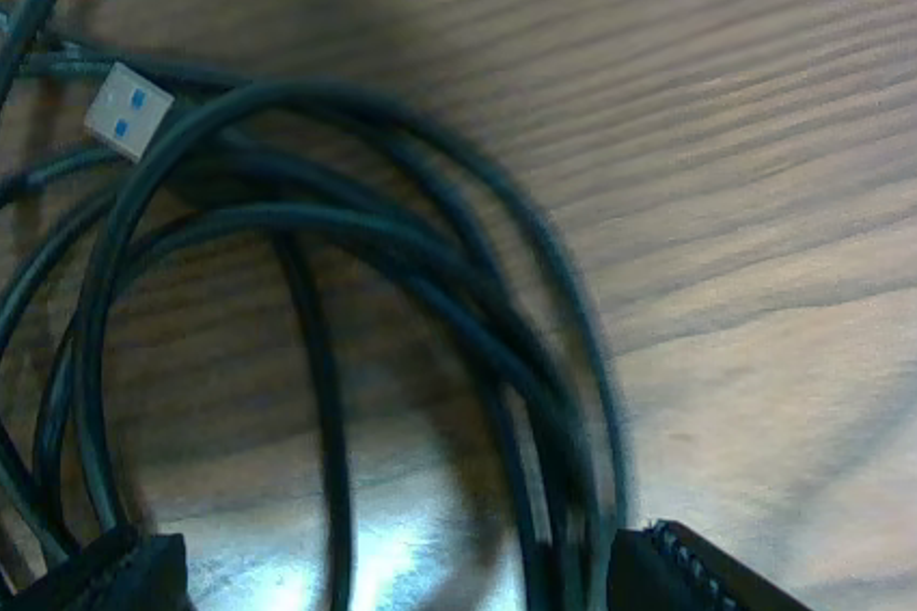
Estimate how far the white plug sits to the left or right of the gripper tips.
0.047 m left
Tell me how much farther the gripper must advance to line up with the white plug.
0.057 m
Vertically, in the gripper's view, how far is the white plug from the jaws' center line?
0.053 m up
